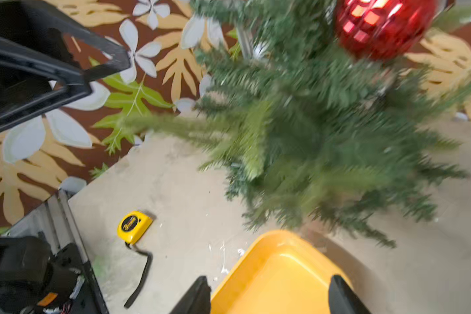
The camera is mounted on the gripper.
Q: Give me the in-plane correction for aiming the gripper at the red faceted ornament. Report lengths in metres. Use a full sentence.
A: In the wrist camera view, aligning the jaws with the red faceted ornament takes a move of 0.060m right and 0.105m up.
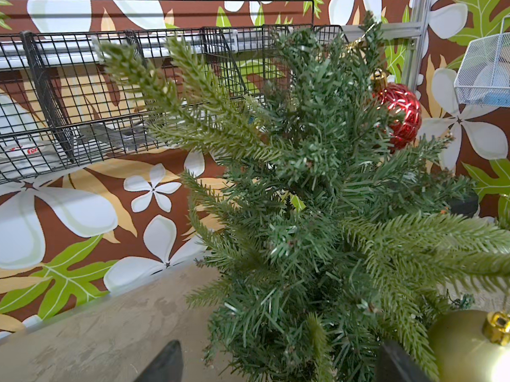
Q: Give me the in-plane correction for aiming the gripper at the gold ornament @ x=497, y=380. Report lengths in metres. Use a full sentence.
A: In the wrist camera view, aligning the jaws with the gold ornament @ x=497, y=380 takes a move of 0.098m right and 0.039m down.
